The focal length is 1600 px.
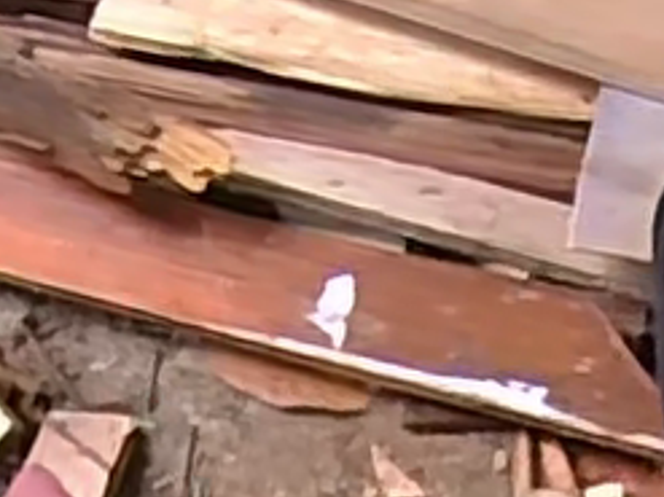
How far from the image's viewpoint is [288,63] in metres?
1.049

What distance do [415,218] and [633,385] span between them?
17.7 cm

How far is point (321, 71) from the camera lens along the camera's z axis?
3.427ft

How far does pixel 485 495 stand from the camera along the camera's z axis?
91.9 centimetres

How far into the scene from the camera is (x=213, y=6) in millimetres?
1069

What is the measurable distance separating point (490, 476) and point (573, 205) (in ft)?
0.538

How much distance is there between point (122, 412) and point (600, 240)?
0.983 feet

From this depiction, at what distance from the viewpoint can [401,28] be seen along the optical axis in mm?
1044

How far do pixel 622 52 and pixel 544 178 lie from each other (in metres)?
0.099

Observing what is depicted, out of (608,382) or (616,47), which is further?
(616,47)

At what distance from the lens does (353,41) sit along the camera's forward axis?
1.047 meters

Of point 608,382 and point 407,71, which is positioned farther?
point 407,71

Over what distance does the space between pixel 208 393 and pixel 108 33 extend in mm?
258

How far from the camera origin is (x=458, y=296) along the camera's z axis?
95.8cm

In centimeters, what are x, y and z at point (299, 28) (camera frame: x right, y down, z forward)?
(-2.1, -14.5, 105.4)

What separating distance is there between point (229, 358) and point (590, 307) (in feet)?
0.708

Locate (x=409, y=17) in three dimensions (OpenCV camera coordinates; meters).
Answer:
(0.051, -0.150, 1.042)

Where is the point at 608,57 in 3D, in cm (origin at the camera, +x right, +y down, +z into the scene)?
(17.3, -12.0, 102.0)

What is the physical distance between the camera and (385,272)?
969 mm

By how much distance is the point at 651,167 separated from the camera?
3.193 feet
